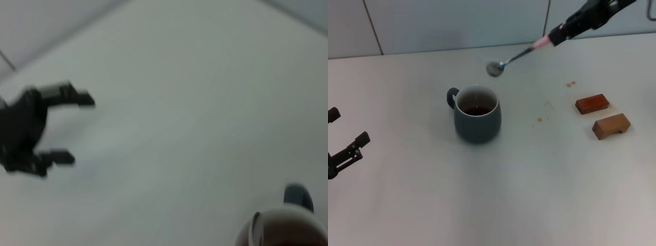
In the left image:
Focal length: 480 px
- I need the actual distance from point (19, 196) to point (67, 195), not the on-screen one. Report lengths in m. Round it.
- about 0.07 m
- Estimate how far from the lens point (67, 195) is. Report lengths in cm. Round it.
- about 60 cm
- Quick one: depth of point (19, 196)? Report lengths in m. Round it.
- about 0.63 m
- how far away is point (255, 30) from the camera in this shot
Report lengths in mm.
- about 663 mm
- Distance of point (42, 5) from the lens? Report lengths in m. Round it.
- about 0.81 m
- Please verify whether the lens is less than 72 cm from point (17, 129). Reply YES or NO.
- YES
